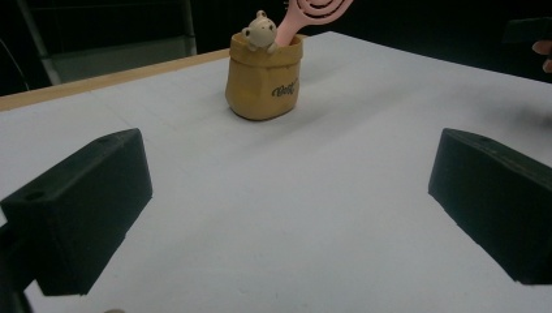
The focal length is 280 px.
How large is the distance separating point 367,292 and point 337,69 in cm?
38.2

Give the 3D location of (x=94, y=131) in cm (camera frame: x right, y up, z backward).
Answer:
(-18.1, 2.6, -27.8)

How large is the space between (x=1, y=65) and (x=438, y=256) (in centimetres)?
176.6

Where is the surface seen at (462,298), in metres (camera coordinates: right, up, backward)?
(0.106, -0.080, -0.160)

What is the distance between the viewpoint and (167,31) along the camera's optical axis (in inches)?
66.27

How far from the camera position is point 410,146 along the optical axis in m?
0.288

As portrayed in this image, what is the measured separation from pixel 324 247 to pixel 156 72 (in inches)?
15.29

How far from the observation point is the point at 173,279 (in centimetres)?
15.9

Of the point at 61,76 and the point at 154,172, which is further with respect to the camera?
the point at 61,76

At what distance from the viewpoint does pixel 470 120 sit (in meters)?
0.344

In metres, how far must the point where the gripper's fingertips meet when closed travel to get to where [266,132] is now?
0.188

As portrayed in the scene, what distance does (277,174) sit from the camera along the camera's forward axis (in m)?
0.240

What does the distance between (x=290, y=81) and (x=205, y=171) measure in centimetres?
13.6

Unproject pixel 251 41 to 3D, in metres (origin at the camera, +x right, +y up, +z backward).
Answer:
(-0.022, 0.105, -0.256)

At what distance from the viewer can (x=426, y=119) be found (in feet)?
1.114

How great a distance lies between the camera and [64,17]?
4.392 feet

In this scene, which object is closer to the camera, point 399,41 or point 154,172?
point 154,172

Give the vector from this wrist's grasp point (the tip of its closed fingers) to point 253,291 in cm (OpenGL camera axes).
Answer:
(-1.8, -7.9, -4.9)

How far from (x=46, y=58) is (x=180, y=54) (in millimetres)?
696

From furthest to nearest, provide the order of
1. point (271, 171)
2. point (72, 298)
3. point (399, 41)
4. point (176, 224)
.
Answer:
point (399, 41) → point (271, 171) → point (176, 224) → point (72, 298)

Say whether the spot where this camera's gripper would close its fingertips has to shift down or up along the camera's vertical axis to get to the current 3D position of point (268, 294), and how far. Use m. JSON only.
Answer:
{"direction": "down", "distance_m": 0.080}

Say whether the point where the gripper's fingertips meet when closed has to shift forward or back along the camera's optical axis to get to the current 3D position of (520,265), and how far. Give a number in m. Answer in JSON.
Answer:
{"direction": "back", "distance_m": 0.041}

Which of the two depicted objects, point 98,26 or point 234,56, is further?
point 98,26

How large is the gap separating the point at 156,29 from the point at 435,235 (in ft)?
6.025

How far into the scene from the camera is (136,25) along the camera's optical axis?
1.561m

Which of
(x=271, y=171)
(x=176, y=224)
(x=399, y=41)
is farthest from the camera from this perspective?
(x=399, y=41)

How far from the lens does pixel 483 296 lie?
16.1 cm
